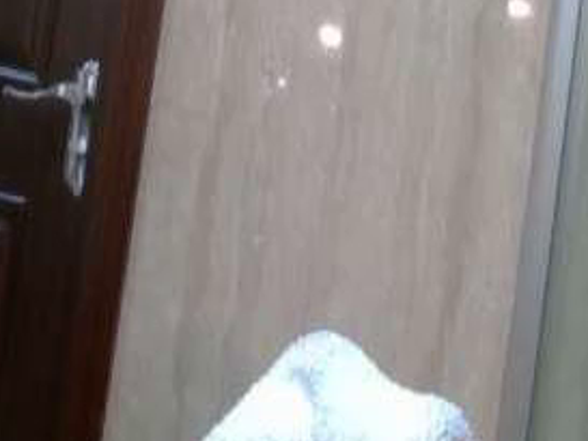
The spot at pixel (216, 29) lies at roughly 95.3 cm from the camera.
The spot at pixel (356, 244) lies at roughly 92.5 cm from the camera.
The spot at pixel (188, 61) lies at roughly 95.2 cm from the camera.
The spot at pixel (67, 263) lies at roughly 104.3 cm from the camera.
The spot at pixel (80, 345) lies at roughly 91.6 cm from the camera.
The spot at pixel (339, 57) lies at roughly 94.2 cm from the camera.
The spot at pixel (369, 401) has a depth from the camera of 18.4 cm.
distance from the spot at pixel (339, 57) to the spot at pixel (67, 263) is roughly 45.8 cm
